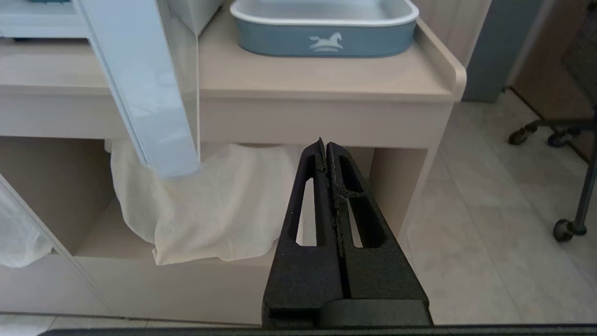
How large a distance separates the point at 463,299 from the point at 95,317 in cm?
130.1

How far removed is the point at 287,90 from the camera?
1.466 feet

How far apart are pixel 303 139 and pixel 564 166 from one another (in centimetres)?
175.8

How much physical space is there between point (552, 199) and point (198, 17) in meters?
1.687

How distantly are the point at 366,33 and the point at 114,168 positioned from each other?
1.998 feet

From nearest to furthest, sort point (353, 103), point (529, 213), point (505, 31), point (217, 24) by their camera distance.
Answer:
point (353, 103) → point (217, 24) → point (529, 213) → point (505, 31)

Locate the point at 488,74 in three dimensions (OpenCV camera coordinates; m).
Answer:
(1.243, -0.613, 2.014)

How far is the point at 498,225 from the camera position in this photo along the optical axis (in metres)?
1.349

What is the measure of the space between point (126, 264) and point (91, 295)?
0.267 m

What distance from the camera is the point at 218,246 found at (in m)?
0.778

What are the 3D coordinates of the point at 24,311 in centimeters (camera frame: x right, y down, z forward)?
(-92.5, 48.3, 104.6)

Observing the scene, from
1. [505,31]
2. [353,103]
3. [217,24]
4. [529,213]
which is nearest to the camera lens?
[353,103]

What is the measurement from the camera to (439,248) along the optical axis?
1.270 m

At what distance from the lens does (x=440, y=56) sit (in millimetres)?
479

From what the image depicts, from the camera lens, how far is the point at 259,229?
2.512 ft

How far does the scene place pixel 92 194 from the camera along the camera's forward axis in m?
0.859

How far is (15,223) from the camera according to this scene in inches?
31.40

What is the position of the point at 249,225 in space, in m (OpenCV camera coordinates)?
(-0.119, 0.138, 0.755)

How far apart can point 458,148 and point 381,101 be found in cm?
145.0

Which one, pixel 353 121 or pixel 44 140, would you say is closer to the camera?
pixel 353 121

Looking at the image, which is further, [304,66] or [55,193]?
[55,193]

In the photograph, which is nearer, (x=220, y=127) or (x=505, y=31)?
(x=220, y=127)

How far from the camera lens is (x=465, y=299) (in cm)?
112.3
